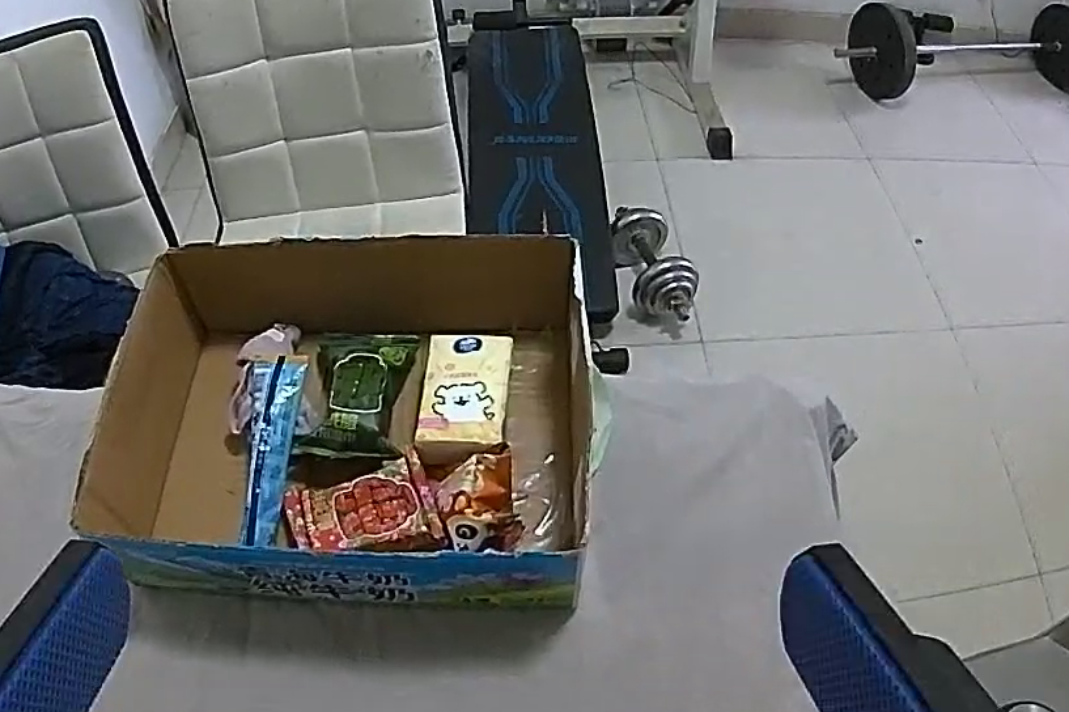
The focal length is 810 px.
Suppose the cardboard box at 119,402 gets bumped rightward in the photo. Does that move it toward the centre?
yes
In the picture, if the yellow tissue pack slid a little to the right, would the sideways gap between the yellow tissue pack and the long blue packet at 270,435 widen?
yes
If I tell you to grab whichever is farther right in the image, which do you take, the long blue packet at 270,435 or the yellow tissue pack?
the yellow tissue pack
